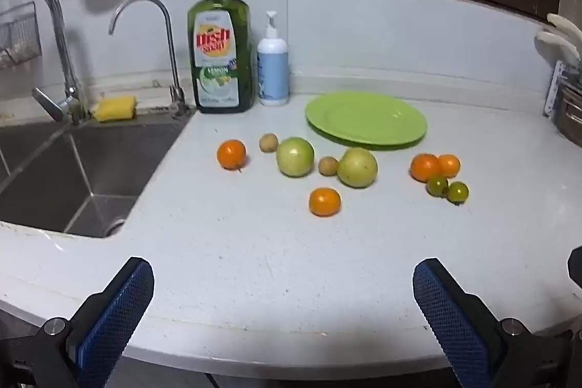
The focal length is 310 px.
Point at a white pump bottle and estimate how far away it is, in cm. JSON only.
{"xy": [273, 69], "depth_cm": 57.4}
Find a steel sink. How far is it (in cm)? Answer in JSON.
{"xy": [47, 172], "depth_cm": 55.0}
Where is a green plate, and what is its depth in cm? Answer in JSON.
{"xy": [366, 120], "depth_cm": 55.8}
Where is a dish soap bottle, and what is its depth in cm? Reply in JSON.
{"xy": [219, 64], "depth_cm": 53.6}
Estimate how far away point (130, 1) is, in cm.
44.8
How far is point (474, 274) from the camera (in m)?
0.270
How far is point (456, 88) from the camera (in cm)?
64.6
